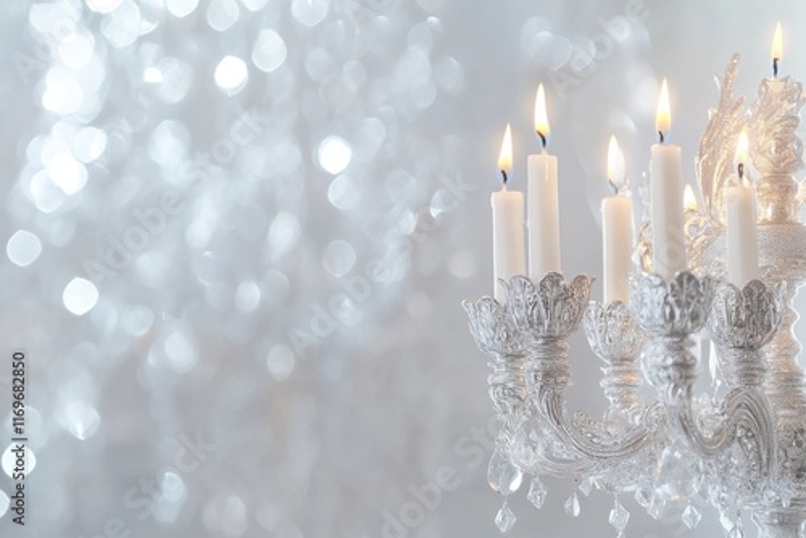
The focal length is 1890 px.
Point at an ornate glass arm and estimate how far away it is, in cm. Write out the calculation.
Pixel: (735, 356)
Endpoints: (681, 274), (763, 475)
Size in pixels = √((763 − 681)² + (475 − 274)²) = 217 px
Actual size ≈ 15.3 cm
Depth = focal length × actual size ÷ size in pixels = 1890 × 15.3 ÷ 217 = 133.3 cm
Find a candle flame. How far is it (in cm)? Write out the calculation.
Pixel: (663, 111)
Endpoints: (661, 140), (664, 79)
Size in pixels = √((664 − 661)² + (140 − 79)²) = 61 px
Actual size ≈ 4.5 cm
Depth = focal length × actual size ÷ size in pixels = 1890 × 4.5 ÷ 61 = 139.4 cm
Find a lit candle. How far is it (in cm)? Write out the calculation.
Pixel: (666, 197)
Endpoints: (663, 81), (669, 277)
Size in pixels = √((669 − 663)² + (277 − 81)²) = 196 px
Actual size ≈ 13.7 cm
Depth = focal length × actual size ÷ size in pixels = 1890 × 13.7 ÷ 196 = 132.1 cm
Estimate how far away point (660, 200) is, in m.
1.315
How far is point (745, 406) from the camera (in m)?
1.367
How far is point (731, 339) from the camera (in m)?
1.382
